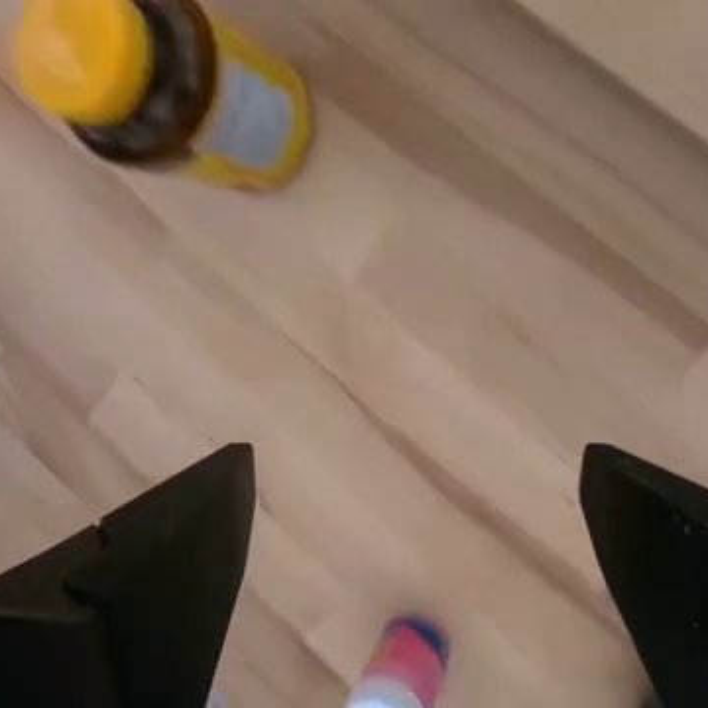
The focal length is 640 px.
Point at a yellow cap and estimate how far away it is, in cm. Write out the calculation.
Location: (83, 38)
Opposite edges: (16, 62), (150, 62)
Span in the image = 150 - 16 = 134 px
Physical span ~ 4.6 cm
Distance = focal length * physical span / span in the image = 640 * 4.6 / 134 = 22.0 cm
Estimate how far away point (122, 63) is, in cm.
21.0
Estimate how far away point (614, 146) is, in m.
0.288
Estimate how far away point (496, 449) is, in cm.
32.6
